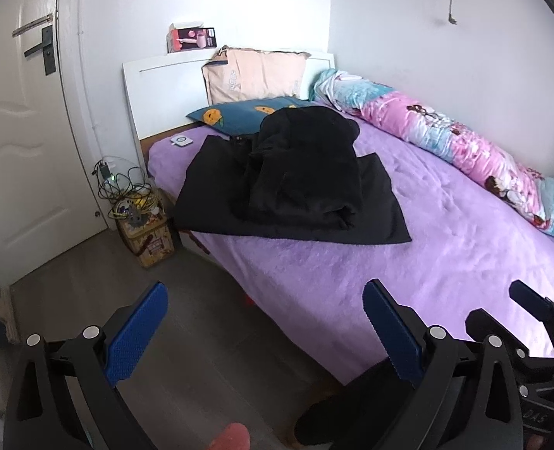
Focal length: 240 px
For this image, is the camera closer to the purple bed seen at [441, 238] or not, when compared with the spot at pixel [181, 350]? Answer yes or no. Yes.
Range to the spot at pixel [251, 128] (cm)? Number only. 87.0
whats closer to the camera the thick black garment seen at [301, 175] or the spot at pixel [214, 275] thick black garment seen at [301, 175]
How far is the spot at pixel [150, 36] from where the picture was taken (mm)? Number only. 744
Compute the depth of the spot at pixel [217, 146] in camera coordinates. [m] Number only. 0.671
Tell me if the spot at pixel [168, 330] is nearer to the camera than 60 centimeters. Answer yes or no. No.
